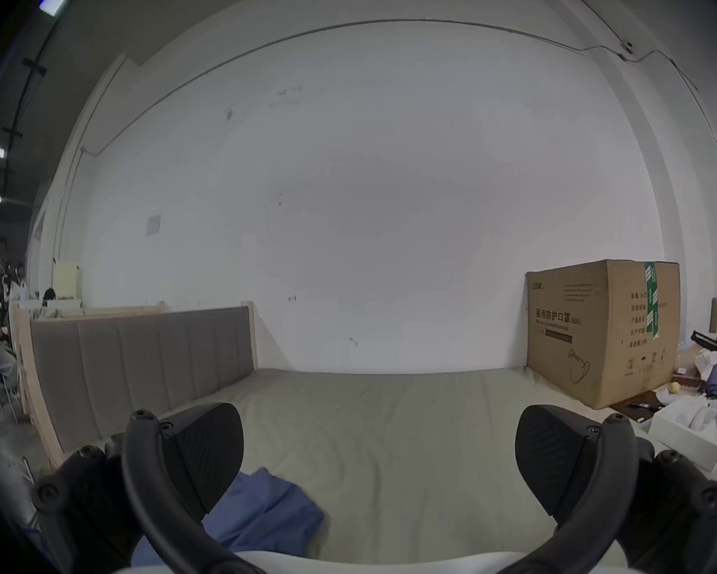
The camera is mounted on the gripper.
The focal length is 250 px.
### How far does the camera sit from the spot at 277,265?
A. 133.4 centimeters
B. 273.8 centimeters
A

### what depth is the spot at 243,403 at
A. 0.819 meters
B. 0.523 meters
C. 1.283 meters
A

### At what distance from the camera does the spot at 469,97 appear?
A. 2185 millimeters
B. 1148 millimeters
B

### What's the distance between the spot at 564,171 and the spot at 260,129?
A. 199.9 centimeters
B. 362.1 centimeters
A

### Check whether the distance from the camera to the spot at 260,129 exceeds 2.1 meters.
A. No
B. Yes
A

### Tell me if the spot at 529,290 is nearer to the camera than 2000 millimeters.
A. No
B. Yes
B

